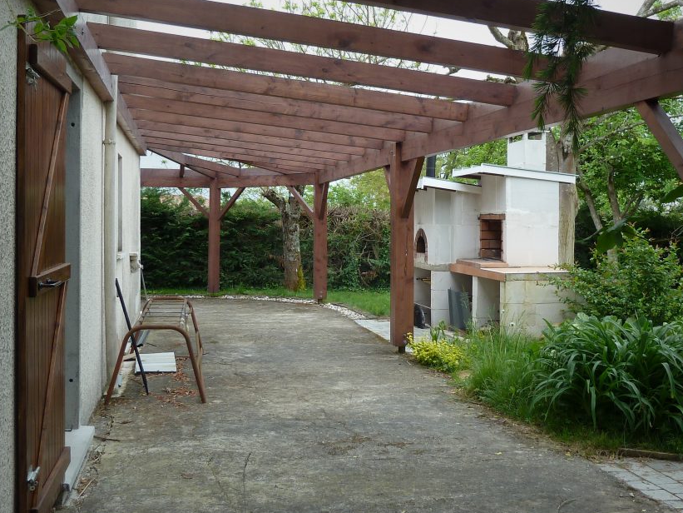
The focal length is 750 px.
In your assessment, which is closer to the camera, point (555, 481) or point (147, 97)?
point (555, 481)

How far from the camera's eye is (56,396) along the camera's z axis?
12.3 ft

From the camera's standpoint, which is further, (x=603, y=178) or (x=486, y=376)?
(x=603, y=178)

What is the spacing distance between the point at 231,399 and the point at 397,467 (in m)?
2.14

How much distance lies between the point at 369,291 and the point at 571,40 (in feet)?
49.0

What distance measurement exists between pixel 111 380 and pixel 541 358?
10.8ft

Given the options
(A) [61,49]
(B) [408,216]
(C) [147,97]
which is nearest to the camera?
(A) [61,49]

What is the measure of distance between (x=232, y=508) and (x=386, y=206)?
16412 millimetres

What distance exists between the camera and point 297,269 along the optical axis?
1657cm

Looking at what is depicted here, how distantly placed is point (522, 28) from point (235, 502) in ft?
8.96

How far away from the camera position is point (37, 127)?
10.7 feet

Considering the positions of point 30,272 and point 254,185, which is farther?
point 254,185

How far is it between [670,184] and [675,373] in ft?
39.3

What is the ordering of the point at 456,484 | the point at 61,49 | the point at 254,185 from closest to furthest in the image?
the point at 61,49 < the point at 456,484 < the point at 254,185

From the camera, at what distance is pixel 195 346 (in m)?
8.87

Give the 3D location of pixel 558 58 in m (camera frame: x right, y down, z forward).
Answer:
(0.58, -0.53, 1.96)

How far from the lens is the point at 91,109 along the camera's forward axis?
5.32m

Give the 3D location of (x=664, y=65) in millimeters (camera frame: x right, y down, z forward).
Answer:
(1596, -944, 3606)

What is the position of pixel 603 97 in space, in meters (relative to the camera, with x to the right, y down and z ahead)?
(1.49, -0.90, 4.16)

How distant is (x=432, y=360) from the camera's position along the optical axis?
775cm

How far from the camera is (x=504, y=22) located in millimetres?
3412

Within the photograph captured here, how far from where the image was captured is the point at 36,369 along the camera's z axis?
130 inches

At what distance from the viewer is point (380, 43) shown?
4281 mm
